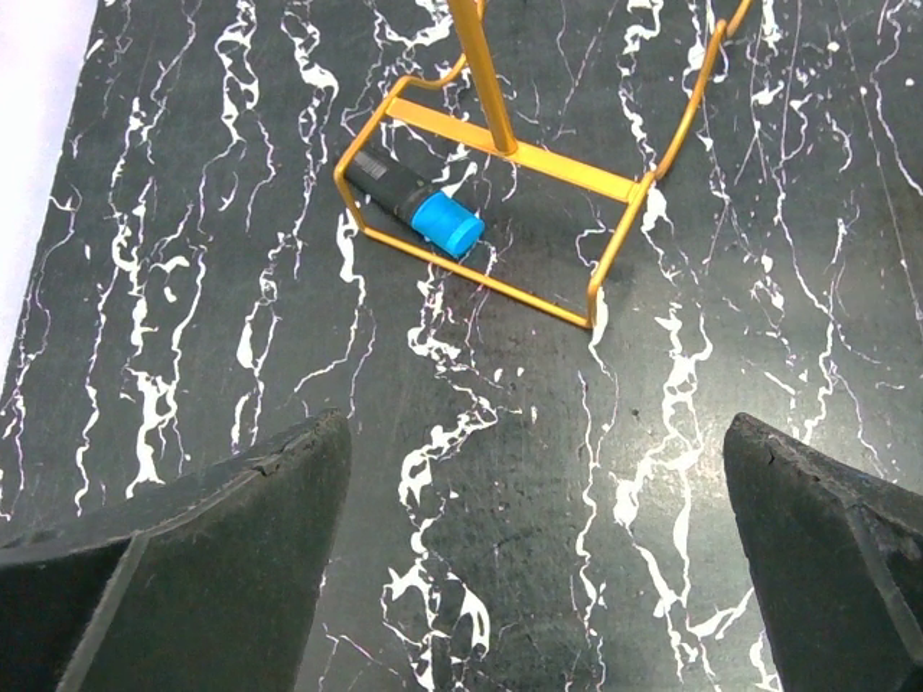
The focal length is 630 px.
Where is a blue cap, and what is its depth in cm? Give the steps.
Pixel: (447, 224)
Edge pixels: (421, 204), (473, 243)
Span in the image = √((473 - 421)² + (243 - 204)²) = 65 px
Physical span ≈ 3.7 cm
Distance from the camera = focal length · physical span / span in the image = 630 · 3.7 / 65 = 35.9 cm
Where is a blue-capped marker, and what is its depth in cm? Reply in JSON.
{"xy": [380, 176], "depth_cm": 36.0}
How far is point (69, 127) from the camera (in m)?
0.42
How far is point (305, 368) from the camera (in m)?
0.34
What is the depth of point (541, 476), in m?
0.31
